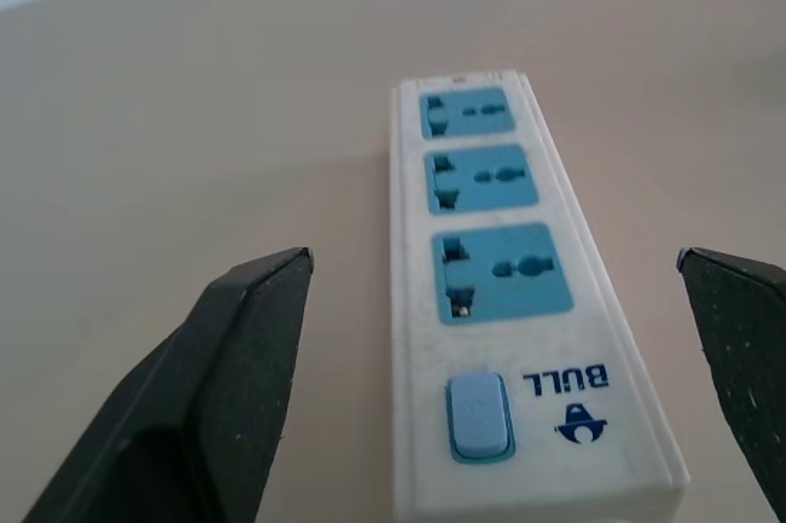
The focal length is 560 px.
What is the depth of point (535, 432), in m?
0.107
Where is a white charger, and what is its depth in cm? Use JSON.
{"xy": [533, 444], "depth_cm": 10.6}
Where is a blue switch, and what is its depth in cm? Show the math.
Position in the image: (476, 395)
Edges: (475, 372), (484, 463)
Size in the image = √((484 - 475)² + (463 - 372)²) = 91 px
Physical size ≈ 1.8 cm
Depth = focal length × physical size / size in the image = 560 × 1.8 / 91 = 11.1 cm
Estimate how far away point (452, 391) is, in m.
0.113
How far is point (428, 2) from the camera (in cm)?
38.7
